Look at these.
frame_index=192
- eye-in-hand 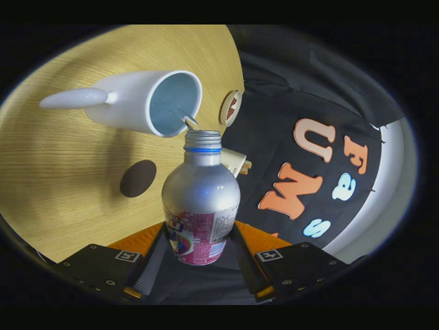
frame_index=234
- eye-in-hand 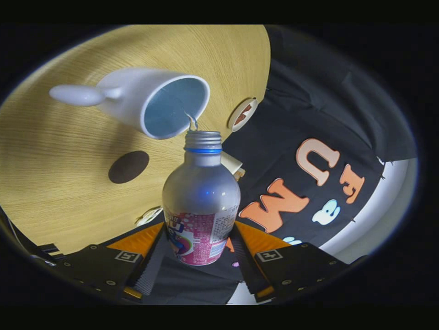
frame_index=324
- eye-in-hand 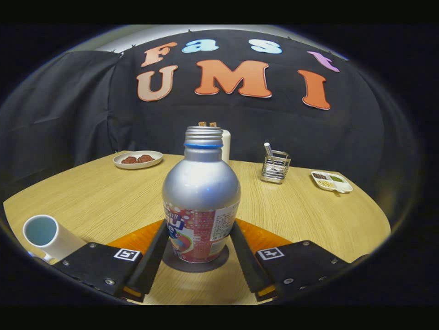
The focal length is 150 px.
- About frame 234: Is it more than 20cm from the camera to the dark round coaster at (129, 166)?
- Yes
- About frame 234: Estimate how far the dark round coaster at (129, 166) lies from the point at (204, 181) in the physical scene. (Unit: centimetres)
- Somewhere around 23.2cm.
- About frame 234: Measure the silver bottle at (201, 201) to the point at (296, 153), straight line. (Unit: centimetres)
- They're about 85.4cm apart.
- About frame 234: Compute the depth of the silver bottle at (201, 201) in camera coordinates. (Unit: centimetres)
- Depth: 9.8cm.
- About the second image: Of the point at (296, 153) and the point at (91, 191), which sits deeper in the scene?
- The point at (296, 153) is deeper.
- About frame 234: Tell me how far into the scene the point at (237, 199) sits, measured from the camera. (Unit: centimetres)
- It's 11.7cm away.
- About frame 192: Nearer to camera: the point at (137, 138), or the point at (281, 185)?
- That would be the point at (137, 138).
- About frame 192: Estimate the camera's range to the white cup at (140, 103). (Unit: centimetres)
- It's about 9.2cm away.
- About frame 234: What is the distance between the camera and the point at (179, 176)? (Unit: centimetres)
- Close to 10.6cm.
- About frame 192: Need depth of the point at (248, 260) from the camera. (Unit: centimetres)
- Its depth is about 7.5cm.
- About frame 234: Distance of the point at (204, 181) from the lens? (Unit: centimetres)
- About 10.3cm.
